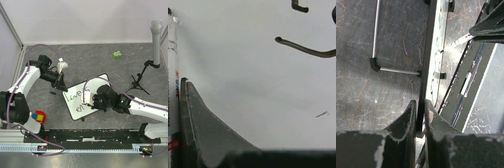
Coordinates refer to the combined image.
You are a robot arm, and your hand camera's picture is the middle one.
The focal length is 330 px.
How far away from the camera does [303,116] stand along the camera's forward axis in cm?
19.5

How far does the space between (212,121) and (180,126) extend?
1.0cm

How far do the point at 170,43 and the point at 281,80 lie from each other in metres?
0.065

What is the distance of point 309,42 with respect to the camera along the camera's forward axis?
17.5 cm

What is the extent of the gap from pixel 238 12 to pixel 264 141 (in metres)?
0.080

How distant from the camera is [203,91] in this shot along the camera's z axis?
0.198 meters

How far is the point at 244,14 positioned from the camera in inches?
6.81

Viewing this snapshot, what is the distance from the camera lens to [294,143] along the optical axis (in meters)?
0.204

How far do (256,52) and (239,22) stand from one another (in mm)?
19

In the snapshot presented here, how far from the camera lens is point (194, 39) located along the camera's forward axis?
18.3cm

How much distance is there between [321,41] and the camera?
6.85 inches

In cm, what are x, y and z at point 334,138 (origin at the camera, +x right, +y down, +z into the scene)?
(4.3, 2.9, 19.8)

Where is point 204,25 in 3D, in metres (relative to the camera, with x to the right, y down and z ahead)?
(-0.026, -0.032, 0.179)

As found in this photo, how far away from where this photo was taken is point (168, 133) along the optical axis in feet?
0.285

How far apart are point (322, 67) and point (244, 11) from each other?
0.159ft

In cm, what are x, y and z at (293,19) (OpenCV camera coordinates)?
(2.0, -3.3, 17.1)

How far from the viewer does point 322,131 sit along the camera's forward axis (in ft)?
0.647

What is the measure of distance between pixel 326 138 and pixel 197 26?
0.310 ft
